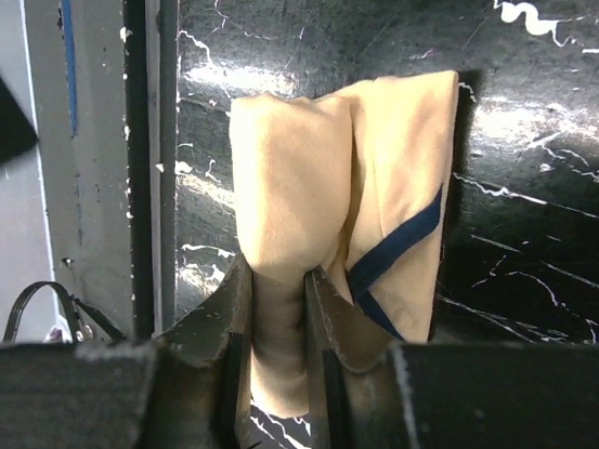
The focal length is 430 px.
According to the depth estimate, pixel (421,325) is 13.2cm from the camera.
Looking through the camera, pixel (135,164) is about 23.9cm away.
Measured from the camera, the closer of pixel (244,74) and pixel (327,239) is pixel (327,239).
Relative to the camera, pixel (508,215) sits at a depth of 11.6cm.
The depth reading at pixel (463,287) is 12.9cm.
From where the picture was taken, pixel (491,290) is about 12.4cm away.
